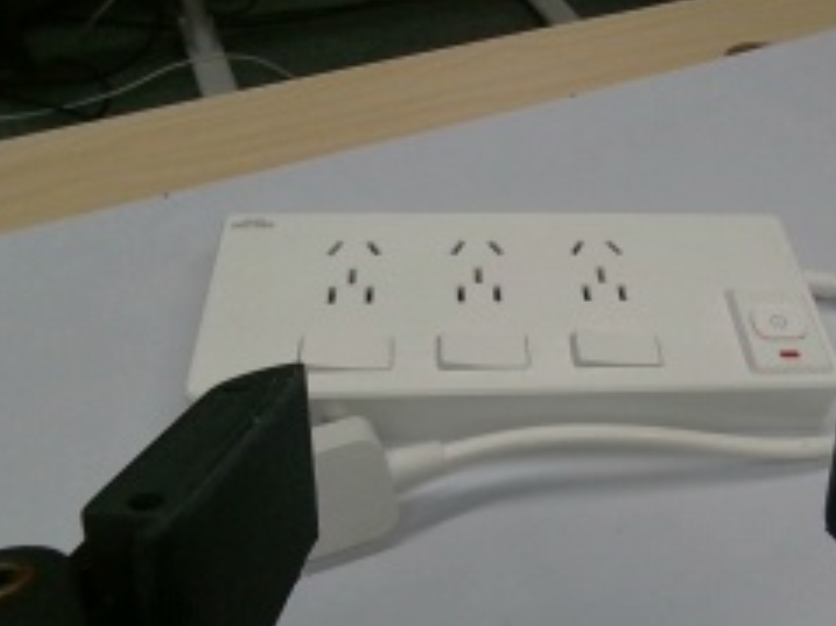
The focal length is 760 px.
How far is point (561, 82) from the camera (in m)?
0.428
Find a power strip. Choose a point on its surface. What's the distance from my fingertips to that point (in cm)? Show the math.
Where the fingertips would meet: at (592, 419), depth ~ 11.2 cm
Power strip: at (470, 323), depth ~ 25.5 cm
Forward = object depth - fingertip depth = 25.5 - 11.2 = 14.3 cm
Right of the fingertips ~ -2.8 cm
Down from the fingertips ~ -3.0 cm
Distance = sqrt(forward**2 + right**2 + down**2) = sqrt(14.3**2 + (-2.8)**2 + (-3.0)**2) = 14.9 cm
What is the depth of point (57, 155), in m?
0.366
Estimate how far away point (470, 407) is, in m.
0.243
